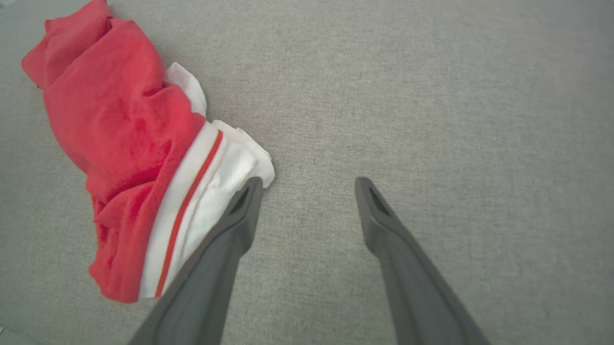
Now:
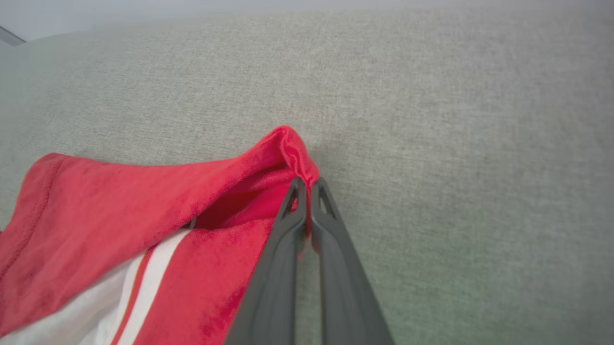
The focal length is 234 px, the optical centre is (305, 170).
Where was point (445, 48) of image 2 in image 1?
out of view
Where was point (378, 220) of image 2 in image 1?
[343, 14]
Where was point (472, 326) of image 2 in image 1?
[387, 39]
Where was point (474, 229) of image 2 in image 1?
[387, 13]
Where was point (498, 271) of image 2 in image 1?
[397, 23]
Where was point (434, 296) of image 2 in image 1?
[370, 32]
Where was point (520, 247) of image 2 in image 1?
[407, 16]
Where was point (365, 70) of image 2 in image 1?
out of view
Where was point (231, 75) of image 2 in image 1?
out of view
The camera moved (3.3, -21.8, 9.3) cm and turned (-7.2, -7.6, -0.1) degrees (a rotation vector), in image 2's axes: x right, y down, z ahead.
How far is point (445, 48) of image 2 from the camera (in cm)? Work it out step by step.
Match in image 1: out of view, so can't triangulate
Estimated depth ≈ 15.1 cm
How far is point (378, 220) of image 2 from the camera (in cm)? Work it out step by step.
Match in image 1: (343, 14)
Lens distortion: small
Without the rotation = (343, 14) rotated by (7.2, 7.6, 0.1) degrees = (382, -39)
Shift in y = -39 − 220 = -259 px
Pixels from centre = -39 − 170 = -209 px
Depth = (focal length × move down − pixels from centre × move ahead) / shift = (234 × (-21.8) − (-209) × 9.3) / (-259) = (-5101.2 − (-1943.7)) / (-259) = -3157.5 / (-259) = 12.2 cm
